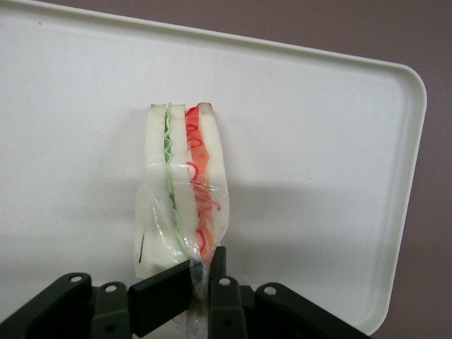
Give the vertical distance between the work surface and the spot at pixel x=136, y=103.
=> 0.000 meters.
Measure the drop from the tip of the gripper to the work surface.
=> 0.077 meters.
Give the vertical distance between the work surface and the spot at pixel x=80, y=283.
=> 0.127 meters.
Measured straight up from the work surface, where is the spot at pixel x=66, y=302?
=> 0.133 meters.
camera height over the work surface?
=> 0.233 meters.
